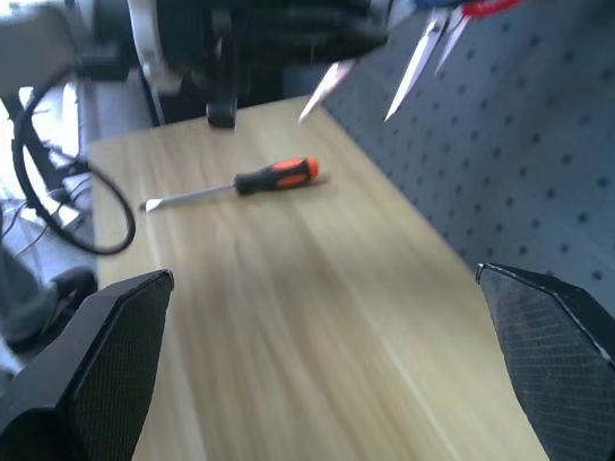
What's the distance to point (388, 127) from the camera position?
45.3 centimetres

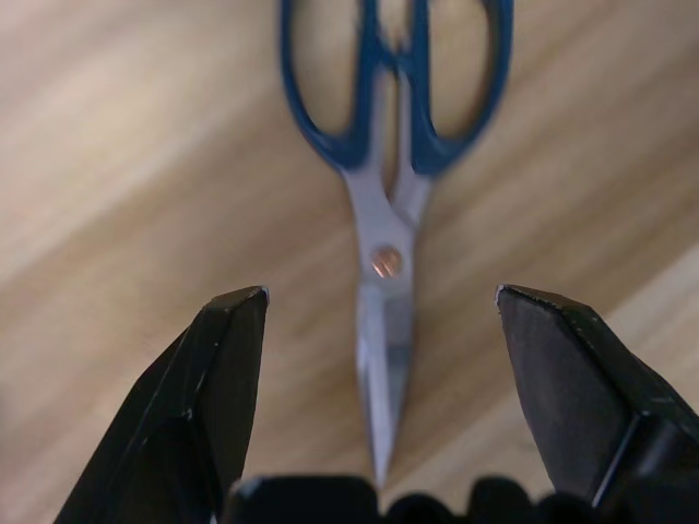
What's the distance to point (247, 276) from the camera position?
15.4 centimetres

